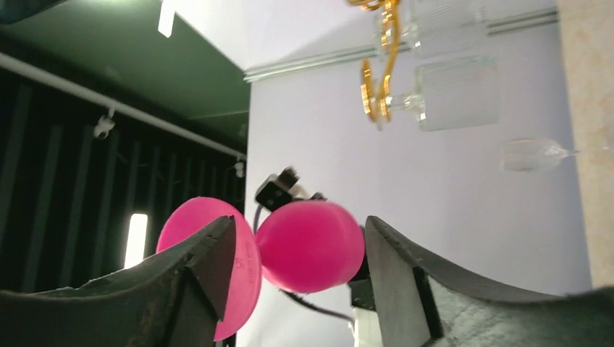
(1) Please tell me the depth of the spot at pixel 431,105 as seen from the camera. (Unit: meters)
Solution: 0.297 m
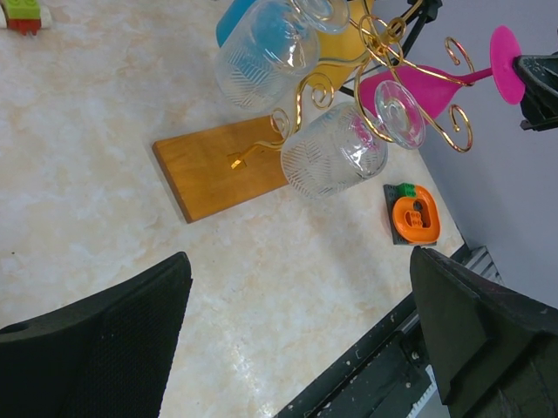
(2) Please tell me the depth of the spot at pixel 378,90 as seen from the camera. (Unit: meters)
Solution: 0.273 m
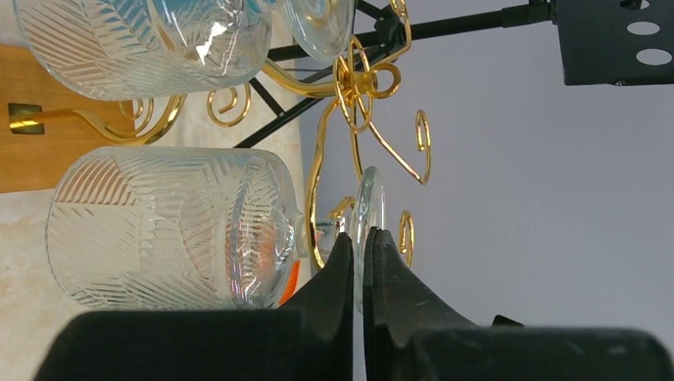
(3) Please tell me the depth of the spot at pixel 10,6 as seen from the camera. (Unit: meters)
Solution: 0.381 m
